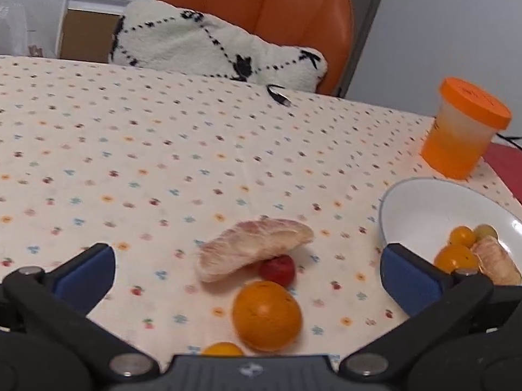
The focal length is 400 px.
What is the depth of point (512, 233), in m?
0.335
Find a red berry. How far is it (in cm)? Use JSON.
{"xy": [279, 269], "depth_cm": 25.4}
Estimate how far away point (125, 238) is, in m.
0.264
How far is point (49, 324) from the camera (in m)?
0.069
